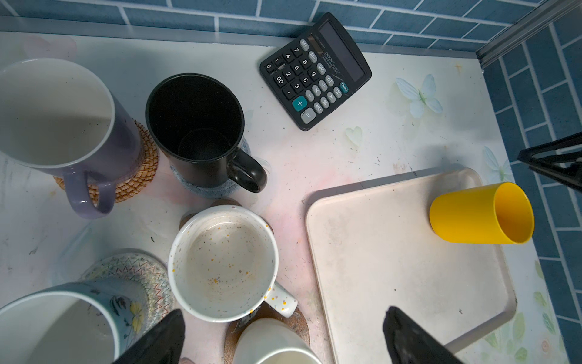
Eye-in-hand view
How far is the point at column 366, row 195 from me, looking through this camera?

34.0 cm.

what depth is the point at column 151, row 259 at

24.2 cm.

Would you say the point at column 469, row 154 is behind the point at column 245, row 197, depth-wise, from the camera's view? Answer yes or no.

Yes.

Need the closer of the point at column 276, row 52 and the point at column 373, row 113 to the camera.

The point at column 276, row 52.

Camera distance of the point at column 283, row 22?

33.8 cm.

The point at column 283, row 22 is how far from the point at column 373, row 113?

21.2 cm.

